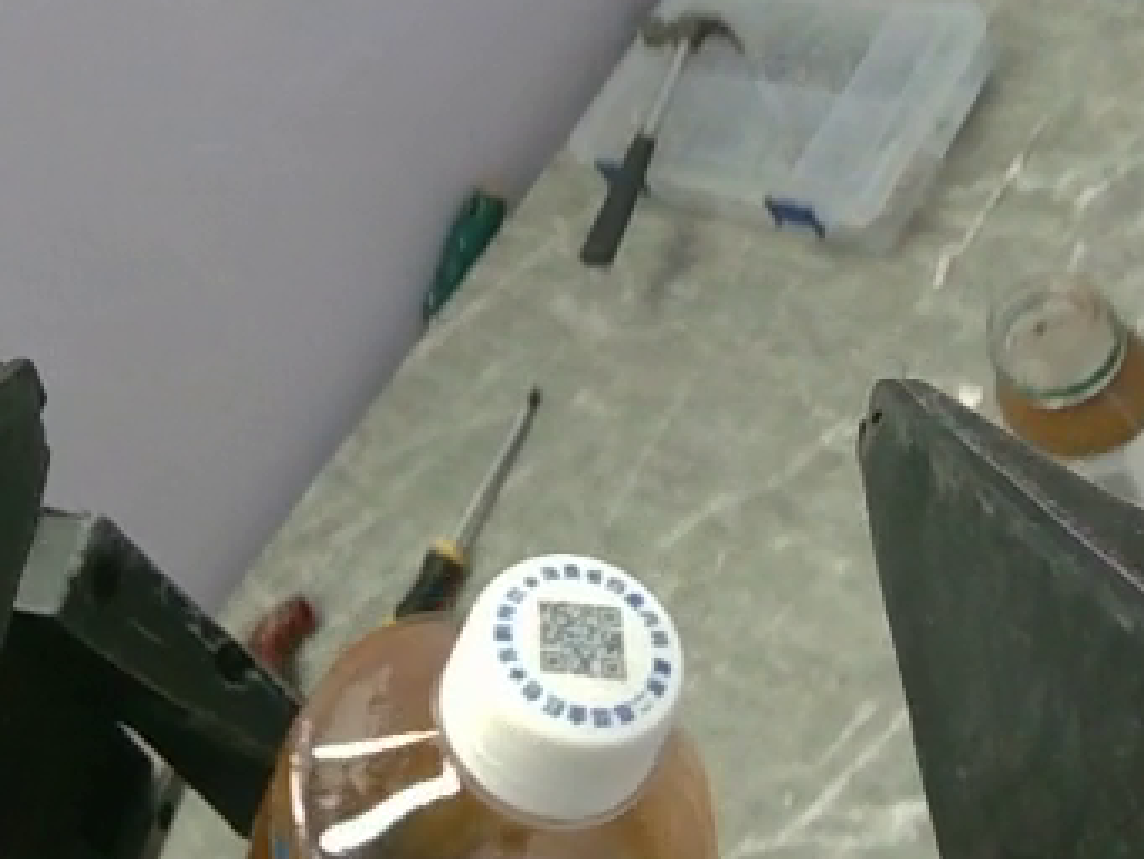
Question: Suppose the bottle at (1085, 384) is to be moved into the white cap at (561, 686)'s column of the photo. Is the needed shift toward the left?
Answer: yes

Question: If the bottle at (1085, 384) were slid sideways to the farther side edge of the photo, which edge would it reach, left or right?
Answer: left

